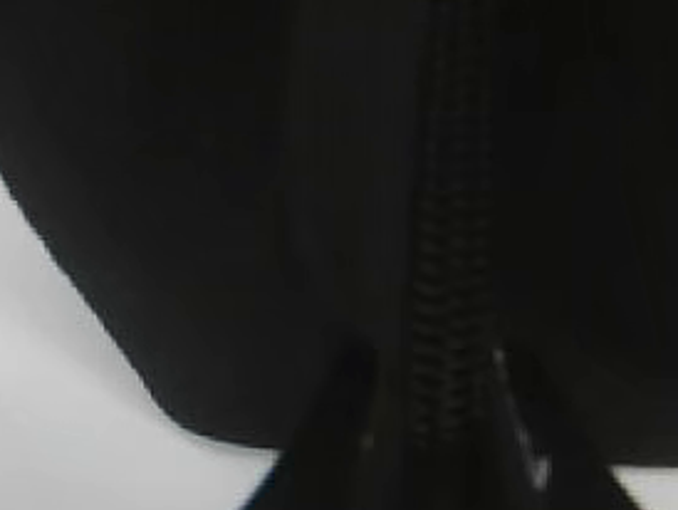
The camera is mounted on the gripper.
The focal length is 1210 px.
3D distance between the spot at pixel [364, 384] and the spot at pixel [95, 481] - 6.1 inches
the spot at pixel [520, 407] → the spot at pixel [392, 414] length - 0.4 inches
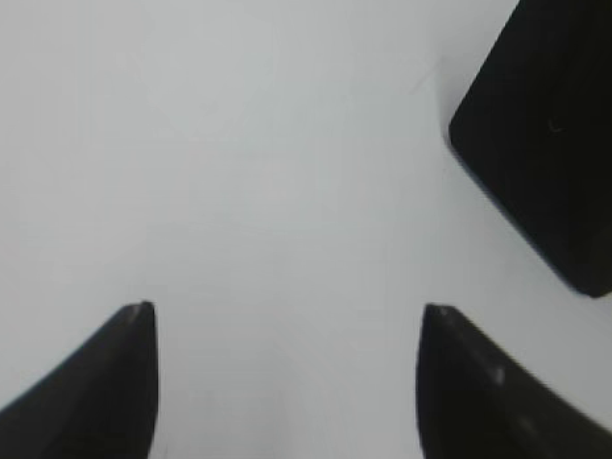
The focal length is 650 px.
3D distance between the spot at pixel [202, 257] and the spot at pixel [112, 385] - 12.1 inches
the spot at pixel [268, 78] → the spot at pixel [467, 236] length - 8.1 inches
